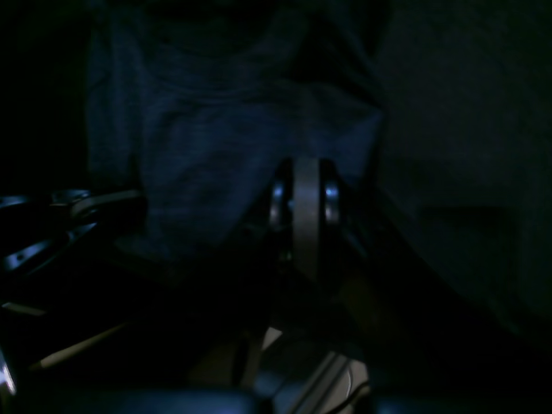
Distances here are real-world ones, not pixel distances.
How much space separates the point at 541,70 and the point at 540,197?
0.051m

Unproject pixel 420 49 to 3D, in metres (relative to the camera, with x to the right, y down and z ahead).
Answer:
(0.065, -0.072, 0.136)

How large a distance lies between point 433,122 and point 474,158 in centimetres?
2.4

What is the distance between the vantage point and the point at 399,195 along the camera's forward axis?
0.504 feet

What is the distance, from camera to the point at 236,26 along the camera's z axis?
192mm

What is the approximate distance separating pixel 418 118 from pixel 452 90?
1.8 cm

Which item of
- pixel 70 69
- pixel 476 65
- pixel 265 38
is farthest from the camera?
pixel 70 69

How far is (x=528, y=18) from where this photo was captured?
0.366 feet

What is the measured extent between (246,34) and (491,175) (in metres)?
0.155

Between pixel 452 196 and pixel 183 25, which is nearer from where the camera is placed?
pixel 452 196

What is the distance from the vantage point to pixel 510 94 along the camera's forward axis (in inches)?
4.67

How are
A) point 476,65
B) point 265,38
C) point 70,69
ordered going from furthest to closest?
point 70,69, point 265,38, point 476,65

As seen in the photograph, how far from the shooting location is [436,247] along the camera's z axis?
0.148 meters

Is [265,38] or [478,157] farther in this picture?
[265,38]

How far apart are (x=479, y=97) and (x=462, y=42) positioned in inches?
0.97

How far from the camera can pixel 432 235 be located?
0.148m

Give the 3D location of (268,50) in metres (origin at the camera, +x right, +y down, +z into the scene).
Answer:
(-0.004, -0.089, 0.182)

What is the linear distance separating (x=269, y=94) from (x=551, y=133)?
13.9 centimetres

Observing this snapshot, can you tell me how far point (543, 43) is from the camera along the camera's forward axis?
11.0 centimetres

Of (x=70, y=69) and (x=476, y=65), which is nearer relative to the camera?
(x=476, y=65)

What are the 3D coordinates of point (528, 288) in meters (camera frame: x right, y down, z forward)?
(0.113, 0.037, 0.128)

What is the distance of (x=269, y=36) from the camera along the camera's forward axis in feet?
0.591

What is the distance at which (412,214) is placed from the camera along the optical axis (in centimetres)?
15.2
